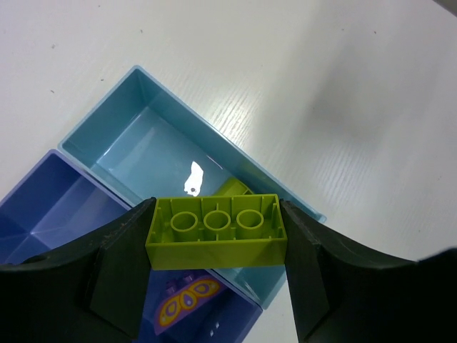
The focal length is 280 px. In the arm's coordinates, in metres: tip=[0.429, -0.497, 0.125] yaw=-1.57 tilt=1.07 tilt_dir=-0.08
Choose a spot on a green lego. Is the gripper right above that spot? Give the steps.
Green lego: at (203, 232)
Going straight down, the gripper lands at: (218, 206)
Gap right in the image ≈ -0.008 m
Gap up in the image ≈ -0.013 m
Image right, in the arm's axes = (cos(yaw), sin(yaw)) = (cos(-1.57), sin(-1.57)) = (0.001, -1.000)
Image up, in the arm's axes = (-sin(yaw), cos(yaw)) = (1.000, 0.001)
Move = gap right × image right + gap up × image up = -0.008 × (0.001, -1.000) + (-0.013) × (1.000, 0.001) = (-0.013, 0.008) m
Goal = tip + move = (0.429, -0.497) + (-0.013, 0.008) = (0.416, -0.489) m
Distance to move = √((-0.013)² + 0.008²) = 0.015 m
Lined up (within 0.02 m)? 0.015 < 0.02, so yes
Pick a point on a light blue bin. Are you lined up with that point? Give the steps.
Light blue bin: at (141, 142)
Going straight down, the gripper lands at: (218, 206)
Gap right in the image ≈ -0.057 m
Gap up in the image ≈ 0.062 m
Image right, in the arm's axes = (cos(yaw), sin(yaw)) = (cos(-1.57), sin(-1.57)) = (0.001, -1.000)
Image up, in the arm's axes = (-sin(yaw), cos(yaw)) = (1.000, 0.001)
Move = gap right × image right + gap up × image up = -0.057 × (0.001, -1.000) + 0.062 × (1.000, 0.001) = (0.062, 0.057) m
Goal = tip + move = (0.429, -0.497) + (0.062, 0.057) = (0.491, -0.440) m
Distance to move = √(0.062² + 0.057²) = 0.084 m
Lined up (within 0.02 m)? 0.084 ≥ 0.02, so no
